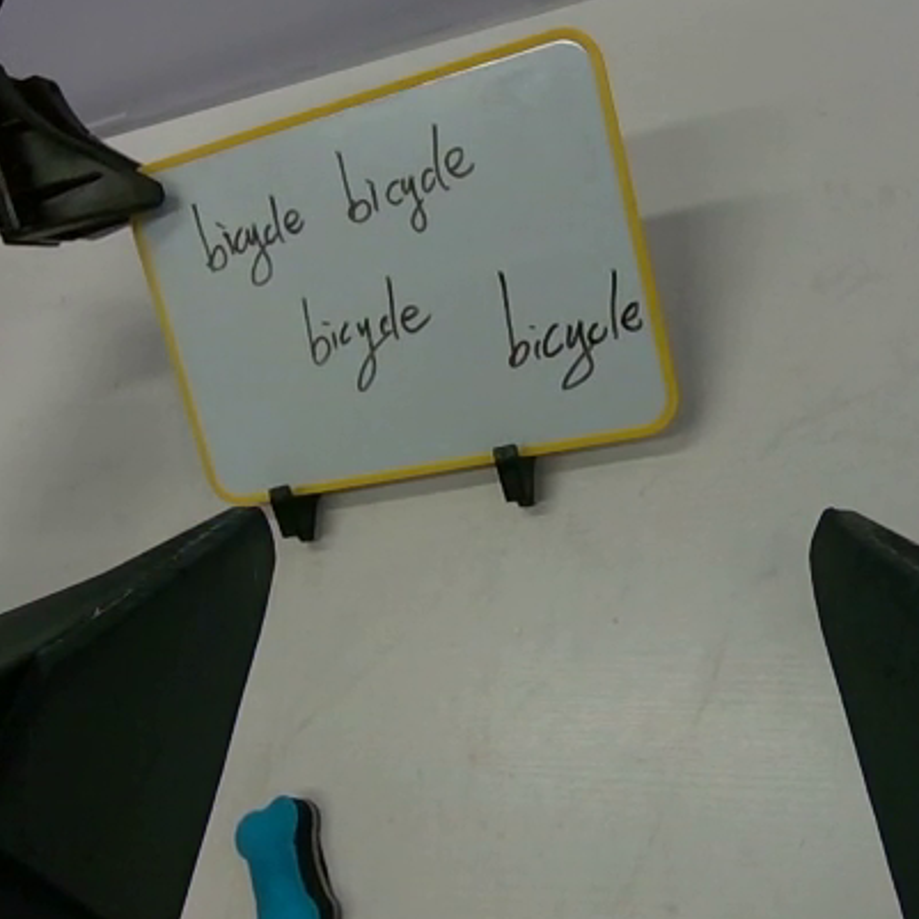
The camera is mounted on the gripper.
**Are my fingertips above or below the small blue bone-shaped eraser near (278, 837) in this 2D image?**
above

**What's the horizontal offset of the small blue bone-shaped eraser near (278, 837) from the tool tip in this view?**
0.128 m to the left

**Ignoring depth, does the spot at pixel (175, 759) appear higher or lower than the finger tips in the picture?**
lower

